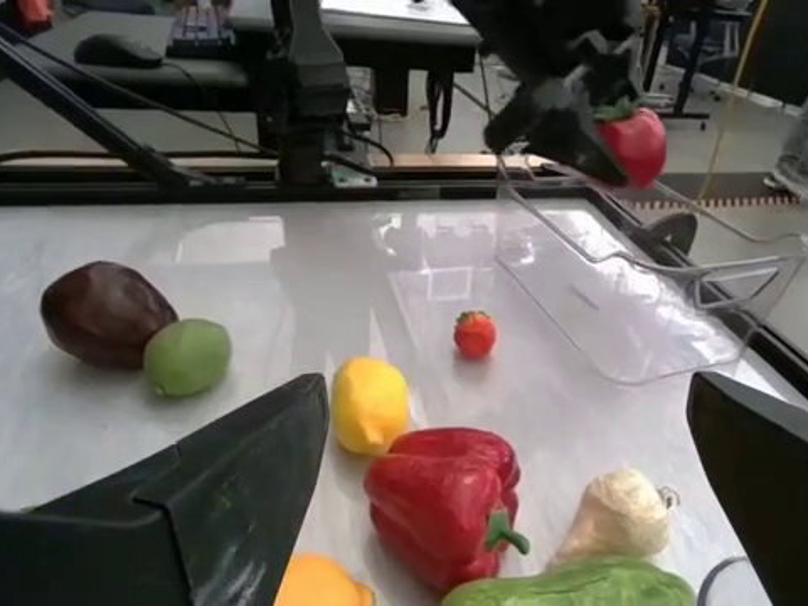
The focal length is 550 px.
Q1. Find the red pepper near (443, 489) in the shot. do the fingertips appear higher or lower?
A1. In the shot, the fingertips appear higher than the red pepper near (443, 489).

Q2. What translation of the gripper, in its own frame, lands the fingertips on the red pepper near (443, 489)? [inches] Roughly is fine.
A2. The gripper should go 1in left, 4in down and 4in forward.

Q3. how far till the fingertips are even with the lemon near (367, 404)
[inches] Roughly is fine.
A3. The lemon near (367, 404): 7in.

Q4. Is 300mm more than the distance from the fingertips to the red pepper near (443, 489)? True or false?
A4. True.

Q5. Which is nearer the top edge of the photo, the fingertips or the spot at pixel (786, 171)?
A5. The spot at pixel (786, 171) is nearer the top of the photo than the fingertips.

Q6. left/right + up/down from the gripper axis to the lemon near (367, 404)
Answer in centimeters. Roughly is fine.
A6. Aligning the claw with the lemon near (367, 404) in the end effector's frame takes 6cm left and 11cm down.

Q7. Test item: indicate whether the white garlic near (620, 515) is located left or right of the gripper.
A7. It's right for the white garlic near (620, 515).

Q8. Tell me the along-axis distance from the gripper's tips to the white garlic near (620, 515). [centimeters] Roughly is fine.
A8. The white garlic near (620, 515): 13cm.

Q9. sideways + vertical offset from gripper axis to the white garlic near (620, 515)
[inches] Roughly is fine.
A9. Go 3in right and 6in down.

